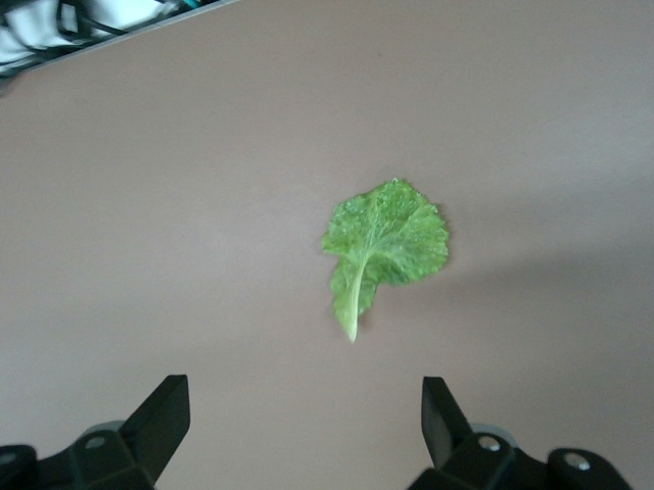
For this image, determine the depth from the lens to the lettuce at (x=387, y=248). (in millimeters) Somewhere near 416 mm.
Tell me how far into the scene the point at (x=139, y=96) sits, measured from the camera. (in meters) Somewhere near 0.464 m.
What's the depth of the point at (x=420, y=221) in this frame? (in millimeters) Depth: 410 mm.
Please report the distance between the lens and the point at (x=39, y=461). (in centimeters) Maybe 10.7 cm.
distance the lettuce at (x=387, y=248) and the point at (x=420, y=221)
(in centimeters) roughly 4.4 cm
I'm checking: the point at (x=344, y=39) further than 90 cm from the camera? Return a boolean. False
